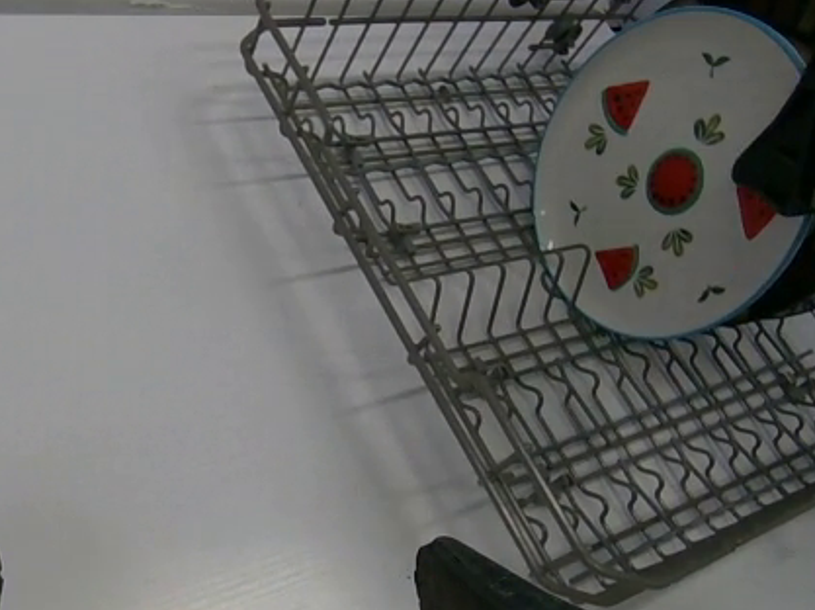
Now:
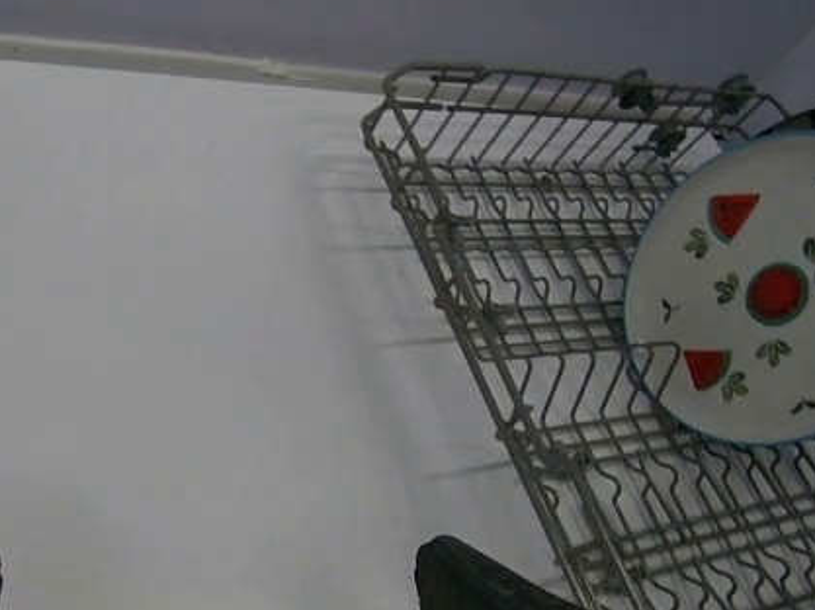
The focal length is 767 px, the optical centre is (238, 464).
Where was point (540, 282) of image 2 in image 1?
[445, 197]
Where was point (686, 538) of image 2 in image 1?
[612, 441]
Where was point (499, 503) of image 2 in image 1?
[421, 428]
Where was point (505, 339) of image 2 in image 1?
[414, 259]
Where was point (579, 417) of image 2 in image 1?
[496, 331]
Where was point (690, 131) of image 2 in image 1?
[586, 25]
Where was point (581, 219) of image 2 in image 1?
[483, 128]
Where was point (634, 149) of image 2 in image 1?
[530, 49]
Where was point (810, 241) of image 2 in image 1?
[700, 122]
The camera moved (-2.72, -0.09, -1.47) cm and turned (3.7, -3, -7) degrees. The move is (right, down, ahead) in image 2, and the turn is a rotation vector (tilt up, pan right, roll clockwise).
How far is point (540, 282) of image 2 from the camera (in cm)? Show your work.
Match in image 1: (445, 197)
Lens distortion: small
With the camera's turn undone = (445, 197) rotated by (-3.7, 3, 7) degrees = (512, 277)
Disparity in x = 512 - 540 = -28 px
Pixels from centre = 512 - 238 = 274 px
Depth = (focal length * move right - pixels from centre * move ahead) / disparity = (767 * (-2.72) - 274 * (-1.47)) / (-28) = (-2086.24 - (-402.78)) / (-28) = -1683.46 / (-28) = 60.1 cm
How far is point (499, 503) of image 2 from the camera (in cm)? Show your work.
Match in image 1: (421, 428)
Lens distortion: small
With the camera's turn undone = (421, 428) rotated by (-3.7, 3, 7) degrees = (464, 503)
Disparity in x = 464 - 499 = -35 px
Pixels from centre = 464 - 238 = 226 px
Depth = (focal length * move right - pixels from centre * move ahead) / disparity = (767 * (-2.72) - 226 * (-1.47)) / (-35) = (-2086.24 - (-332.22)) / (-35) = -1754.02 / (-35) = 50.1 cm
